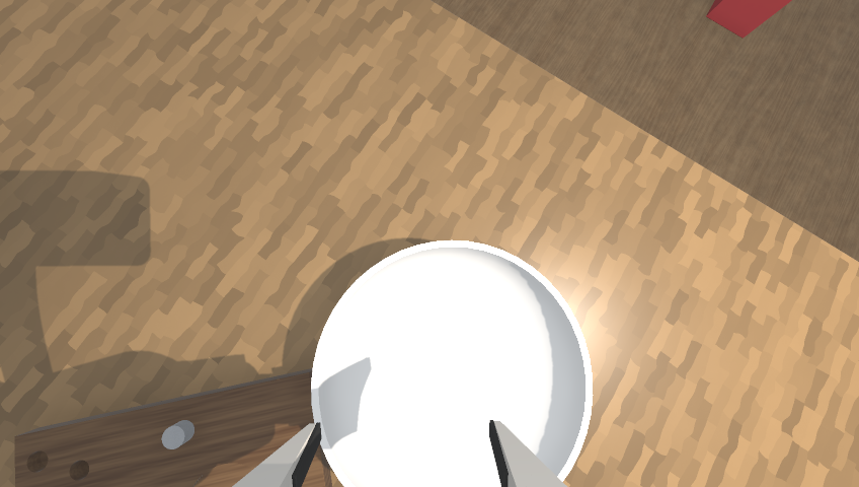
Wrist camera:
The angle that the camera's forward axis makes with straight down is 9 degrees.
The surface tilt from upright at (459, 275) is 51 degrees.
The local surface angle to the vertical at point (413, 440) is 58 degrees.
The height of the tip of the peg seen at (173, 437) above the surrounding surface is 1 cm.
